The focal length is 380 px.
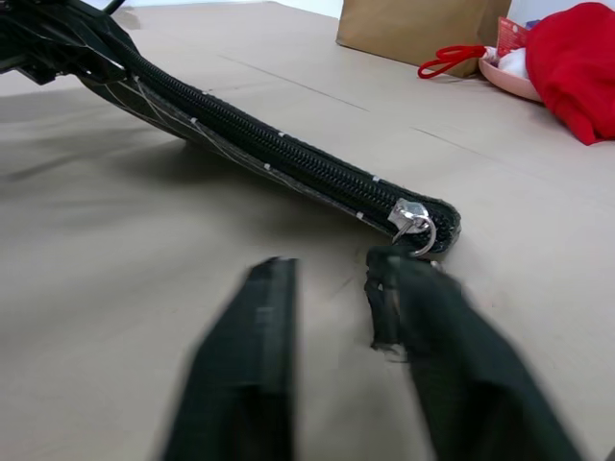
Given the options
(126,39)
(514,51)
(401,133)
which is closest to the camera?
(126,39)

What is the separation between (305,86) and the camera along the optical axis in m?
0.442

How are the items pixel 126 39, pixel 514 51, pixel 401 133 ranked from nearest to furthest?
pixel 126 39, pixel 401 133, pixel 514 51

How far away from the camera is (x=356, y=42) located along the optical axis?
0.613 meters

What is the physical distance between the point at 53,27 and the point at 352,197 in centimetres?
17.3

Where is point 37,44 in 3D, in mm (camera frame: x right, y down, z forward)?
(-135, -93, 196)

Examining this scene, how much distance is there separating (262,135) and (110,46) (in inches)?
3.72

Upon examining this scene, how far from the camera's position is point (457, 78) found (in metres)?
0.543

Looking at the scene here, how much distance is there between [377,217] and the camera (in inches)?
6.58

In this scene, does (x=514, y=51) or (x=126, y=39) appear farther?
(x=514, y=51)

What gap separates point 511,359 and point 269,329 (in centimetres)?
4.2

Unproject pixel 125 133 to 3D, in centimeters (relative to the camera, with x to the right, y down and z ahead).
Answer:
(-13.1, -6.9, 28.5)

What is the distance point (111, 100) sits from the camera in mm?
232

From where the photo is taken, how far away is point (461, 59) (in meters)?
0.506

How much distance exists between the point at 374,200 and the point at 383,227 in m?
0.013

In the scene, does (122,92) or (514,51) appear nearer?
(122,92)

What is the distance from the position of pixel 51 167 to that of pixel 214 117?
0.129 metres

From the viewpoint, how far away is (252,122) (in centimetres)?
19.0

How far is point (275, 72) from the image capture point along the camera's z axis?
47.5 centimetres

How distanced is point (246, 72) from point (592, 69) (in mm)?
373

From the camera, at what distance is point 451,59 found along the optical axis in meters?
0.504

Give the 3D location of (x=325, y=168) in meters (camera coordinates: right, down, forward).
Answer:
(0.011, -0.026, 0.175)
